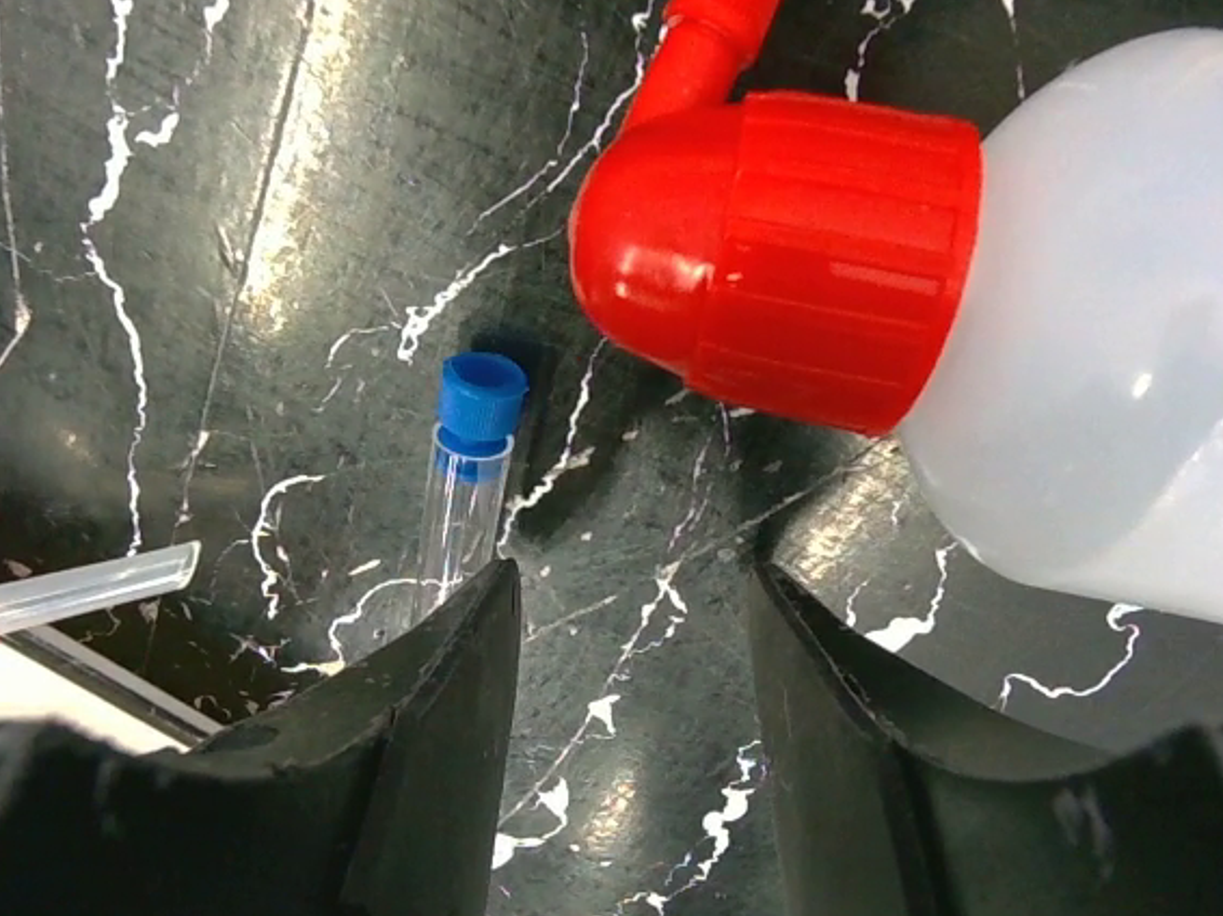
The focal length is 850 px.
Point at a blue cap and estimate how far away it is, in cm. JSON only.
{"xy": [480, 400], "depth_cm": 12.6}
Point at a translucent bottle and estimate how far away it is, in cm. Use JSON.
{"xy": [1152, 374], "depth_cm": 7.5}
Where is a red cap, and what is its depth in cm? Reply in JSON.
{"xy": [785, 256], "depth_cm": 7.8}
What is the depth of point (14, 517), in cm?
16.4
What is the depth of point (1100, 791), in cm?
4.1
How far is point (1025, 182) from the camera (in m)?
0.077
